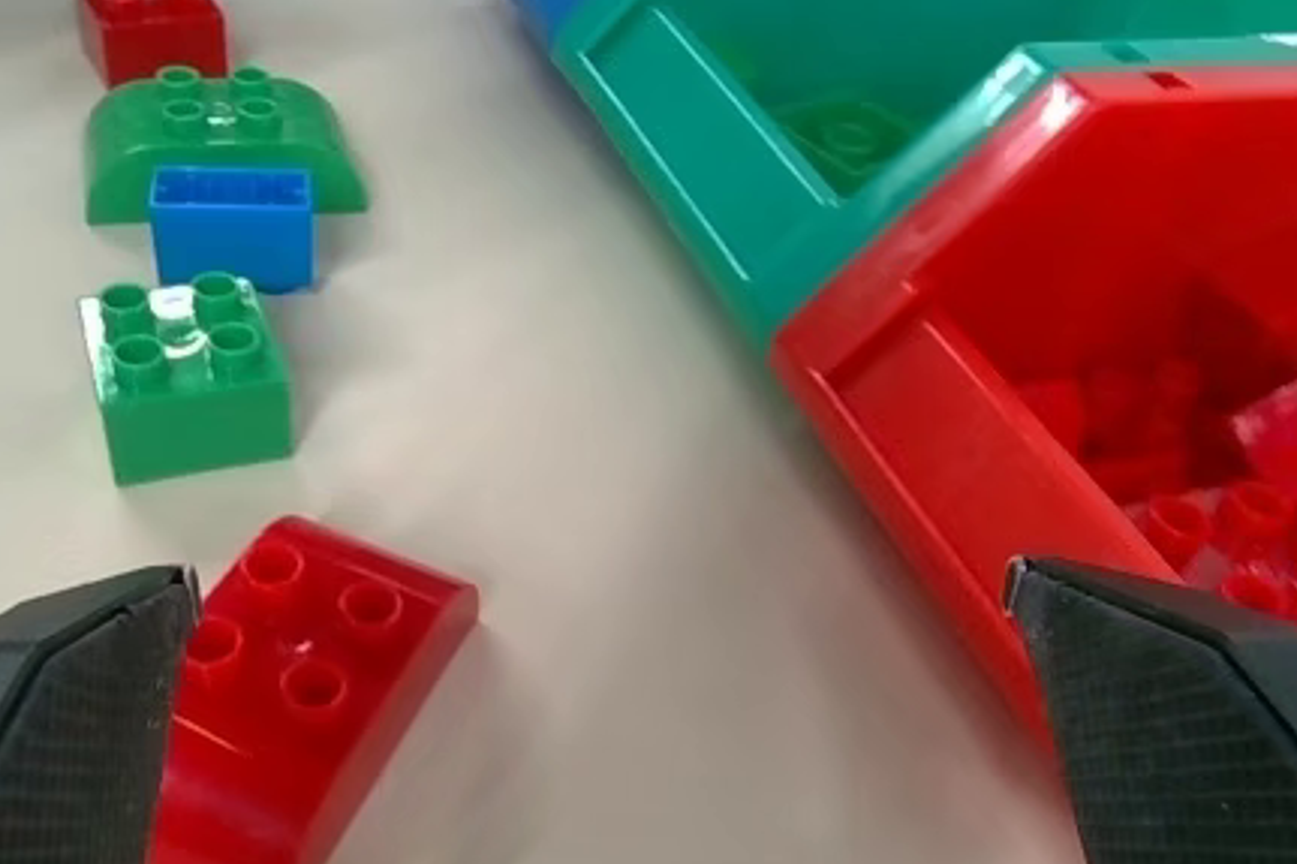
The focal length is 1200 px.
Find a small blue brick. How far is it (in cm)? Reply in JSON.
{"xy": [233, 224], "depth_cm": 24.1}
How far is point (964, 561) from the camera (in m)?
0.194
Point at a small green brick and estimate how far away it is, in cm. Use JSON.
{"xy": [197, 374], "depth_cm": 21.0}
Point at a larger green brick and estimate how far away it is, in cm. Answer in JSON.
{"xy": [227, 142], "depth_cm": 26.5}
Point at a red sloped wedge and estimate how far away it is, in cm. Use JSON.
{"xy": [305, 721], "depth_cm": 15.9}
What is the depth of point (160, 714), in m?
0.094
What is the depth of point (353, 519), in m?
0.214
